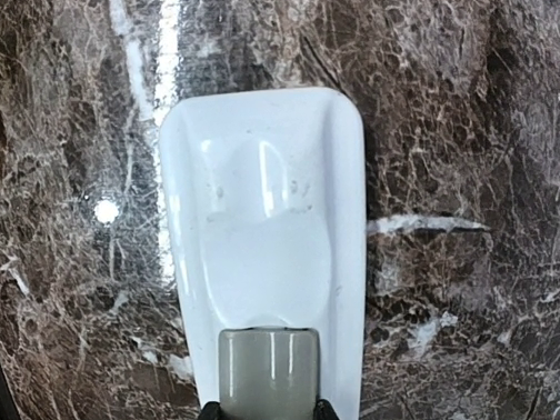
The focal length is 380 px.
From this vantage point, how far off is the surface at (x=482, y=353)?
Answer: Its depth is about 111 mm.
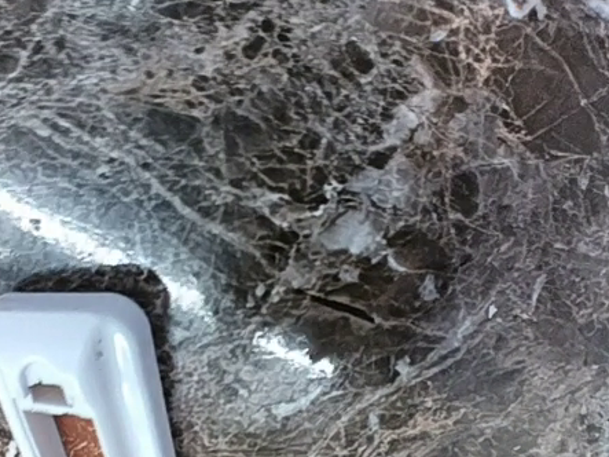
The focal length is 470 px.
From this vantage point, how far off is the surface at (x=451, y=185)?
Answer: Its depth is about 106 mm.
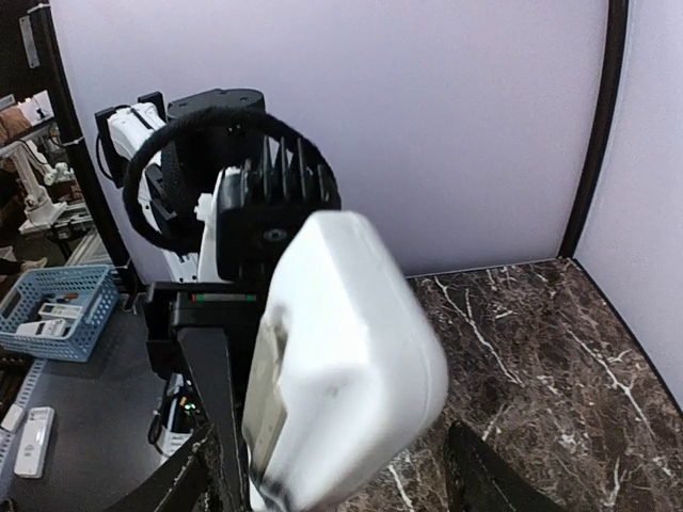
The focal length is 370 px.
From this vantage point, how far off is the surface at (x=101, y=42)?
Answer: Its depth is about 438 mm.
